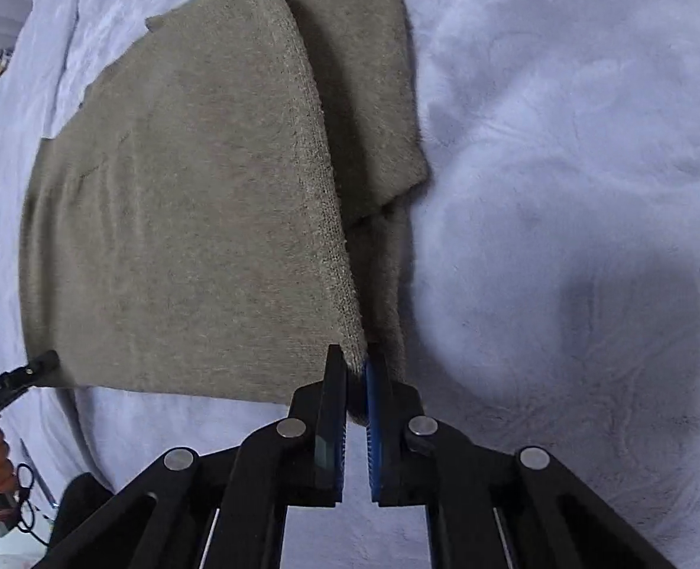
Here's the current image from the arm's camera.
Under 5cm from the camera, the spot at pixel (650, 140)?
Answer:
no
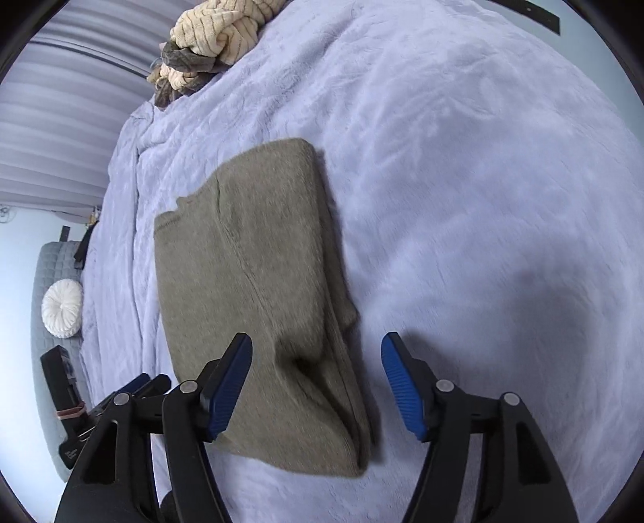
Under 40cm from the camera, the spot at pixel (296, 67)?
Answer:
yes
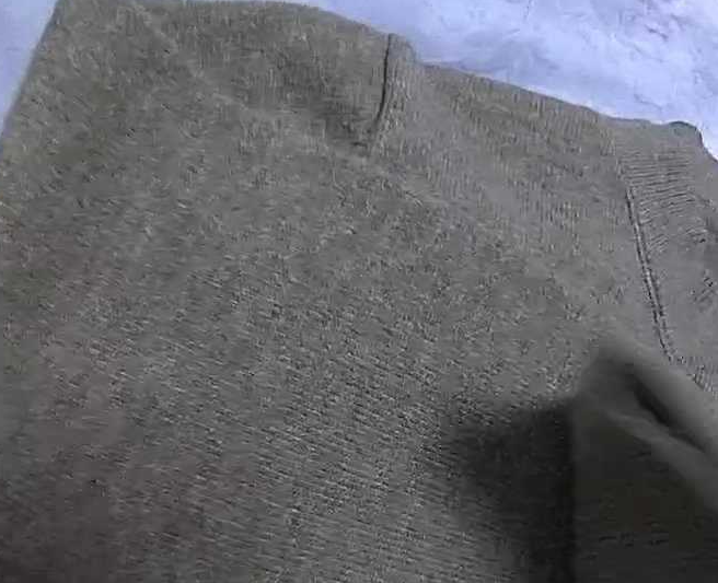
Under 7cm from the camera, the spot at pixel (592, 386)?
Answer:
no
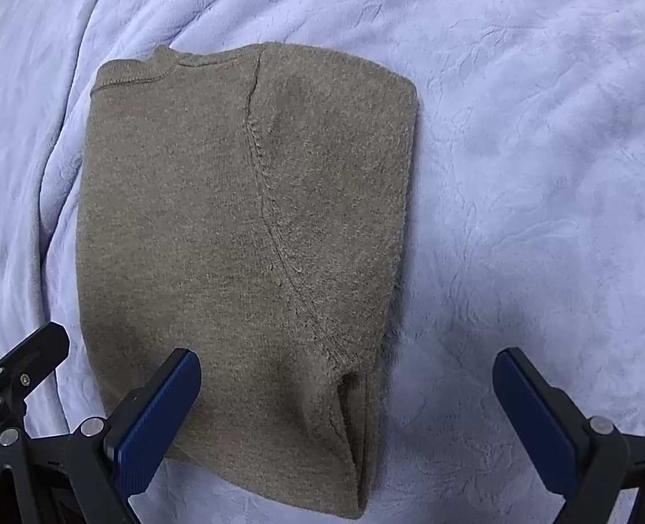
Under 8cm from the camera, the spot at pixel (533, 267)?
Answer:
no
